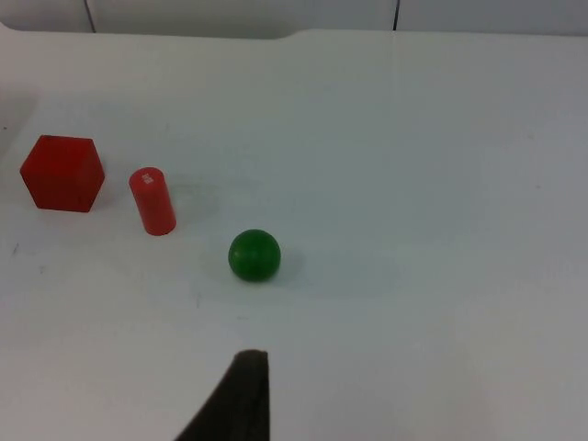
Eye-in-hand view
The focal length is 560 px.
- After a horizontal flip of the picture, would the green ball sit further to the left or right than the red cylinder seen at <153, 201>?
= left
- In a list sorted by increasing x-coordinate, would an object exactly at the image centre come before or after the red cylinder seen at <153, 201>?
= after
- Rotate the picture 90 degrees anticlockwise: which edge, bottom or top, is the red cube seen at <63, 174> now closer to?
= bottom
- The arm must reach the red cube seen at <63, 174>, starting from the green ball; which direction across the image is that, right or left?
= left
